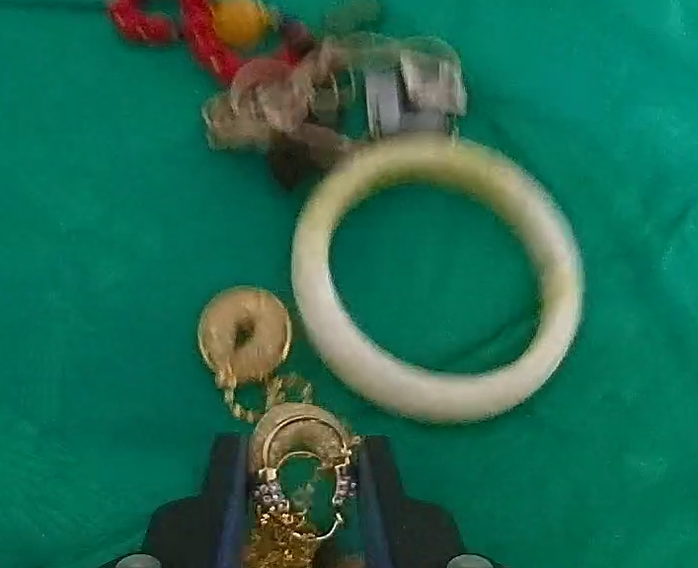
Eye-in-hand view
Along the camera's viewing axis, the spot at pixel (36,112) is 6.9in out.
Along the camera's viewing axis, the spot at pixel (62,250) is 6.3in out.
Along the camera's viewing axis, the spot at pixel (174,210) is 6.7in out.
